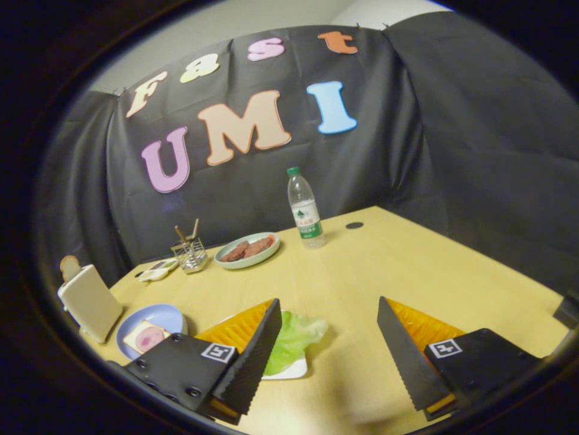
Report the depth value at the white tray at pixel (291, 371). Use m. Depth: 0.149 m.
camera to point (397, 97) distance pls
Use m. Somewhere near 0.655 m.
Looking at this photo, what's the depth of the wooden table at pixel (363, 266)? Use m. Roughly 0.349 m.
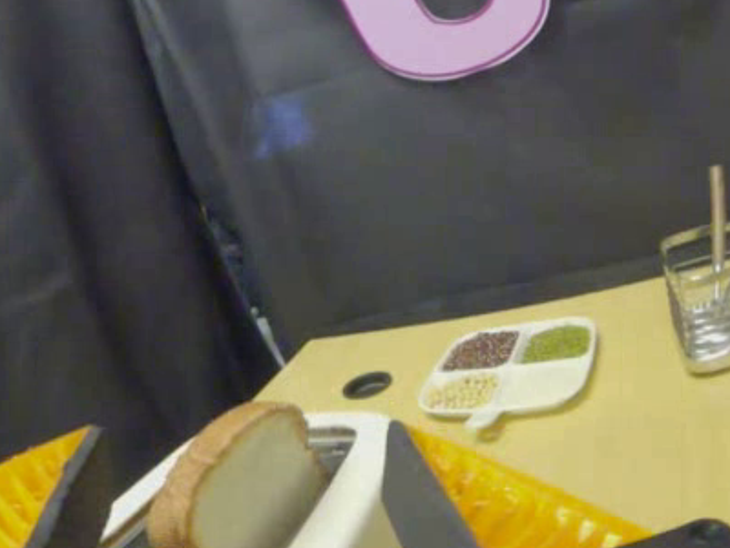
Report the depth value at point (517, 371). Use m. Depth: 0.555 m.
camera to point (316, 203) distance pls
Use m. Somewhere near 0.902 m.
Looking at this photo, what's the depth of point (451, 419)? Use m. Roughly 0.533 m.
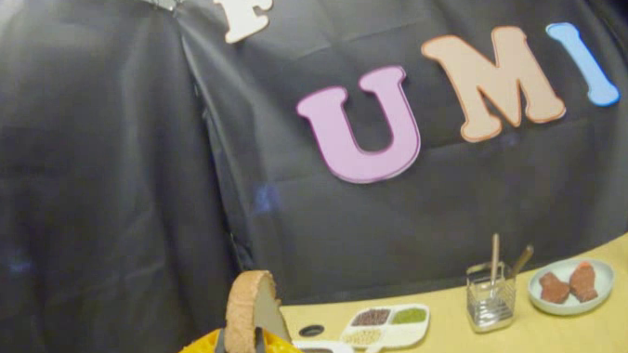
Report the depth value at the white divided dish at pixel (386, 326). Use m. Depth: 0.503 m.
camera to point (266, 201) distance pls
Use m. Somewhere near 0.918 m.
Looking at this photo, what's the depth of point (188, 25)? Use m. Roughly 1.073 m.
